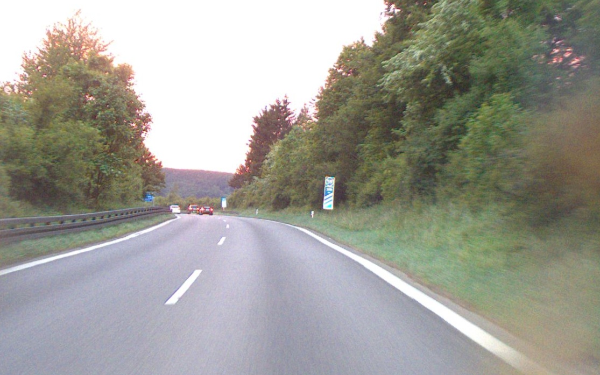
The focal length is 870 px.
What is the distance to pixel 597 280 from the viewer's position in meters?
10.6

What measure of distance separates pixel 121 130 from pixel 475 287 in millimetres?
43225

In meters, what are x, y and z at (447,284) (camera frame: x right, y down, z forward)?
(2.55, 1.59, 14.89)

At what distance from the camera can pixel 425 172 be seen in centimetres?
3737

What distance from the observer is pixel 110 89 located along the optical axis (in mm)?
54344

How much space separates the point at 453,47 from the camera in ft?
138

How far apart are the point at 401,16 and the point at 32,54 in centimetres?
3388

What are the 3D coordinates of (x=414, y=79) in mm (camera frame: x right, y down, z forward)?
(5089, -4596, 38859)

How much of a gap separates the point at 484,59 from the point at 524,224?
16.4m

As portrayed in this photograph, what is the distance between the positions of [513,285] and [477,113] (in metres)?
24.4

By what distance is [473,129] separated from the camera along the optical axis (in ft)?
98.6

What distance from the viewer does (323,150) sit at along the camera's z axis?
7730 centimetres

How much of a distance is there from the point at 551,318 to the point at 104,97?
47.2 metres

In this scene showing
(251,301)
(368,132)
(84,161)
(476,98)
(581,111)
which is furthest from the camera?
(368,132)

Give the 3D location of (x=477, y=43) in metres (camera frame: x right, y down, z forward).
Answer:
(8.06, -6.27, 39.64)

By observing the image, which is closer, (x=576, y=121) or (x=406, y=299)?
(x=406, y=299)

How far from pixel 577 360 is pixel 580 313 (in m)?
1.18

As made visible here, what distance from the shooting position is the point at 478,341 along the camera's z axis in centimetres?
953

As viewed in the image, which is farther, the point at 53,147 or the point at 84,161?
the point at 84,161

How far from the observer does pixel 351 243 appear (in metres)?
29.4

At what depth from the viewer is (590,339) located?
913cm

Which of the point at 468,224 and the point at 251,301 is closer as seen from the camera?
the point at 251,301

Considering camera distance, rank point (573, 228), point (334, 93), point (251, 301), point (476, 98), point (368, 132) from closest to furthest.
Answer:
point (251, 301) → point (573, 228) → point (476, 98) → point (368, 132) → point (334, 93)
